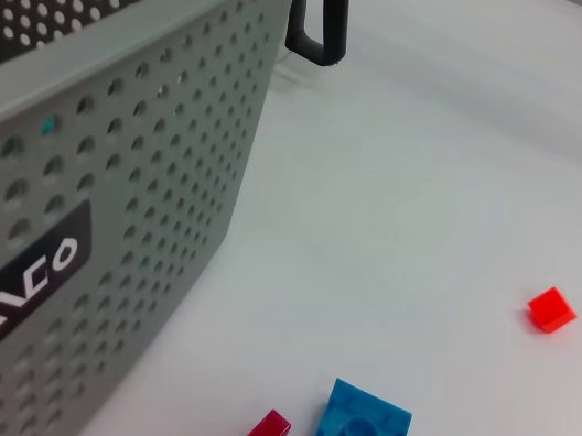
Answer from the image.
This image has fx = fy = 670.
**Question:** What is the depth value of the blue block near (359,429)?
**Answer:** ~252 mm

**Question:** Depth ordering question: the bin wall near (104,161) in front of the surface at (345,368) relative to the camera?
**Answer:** yes

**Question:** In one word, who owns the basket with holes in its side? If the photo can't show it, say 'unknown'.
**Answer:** Unknown

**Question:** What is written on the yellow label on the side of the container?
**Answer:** The label on the container is black, not yellow, with white lettering that is only partly visible.

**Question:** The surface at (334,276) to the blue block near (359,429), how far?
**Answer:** ~86 mm

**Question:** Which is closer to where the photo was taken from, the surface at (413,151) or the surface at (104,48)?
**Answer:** the surface at (104,48)

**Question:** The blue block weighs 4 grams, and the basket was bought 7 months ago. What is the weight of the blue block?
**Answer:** 4 grams

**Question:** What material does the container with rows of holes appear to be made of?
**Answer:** Gray plastic

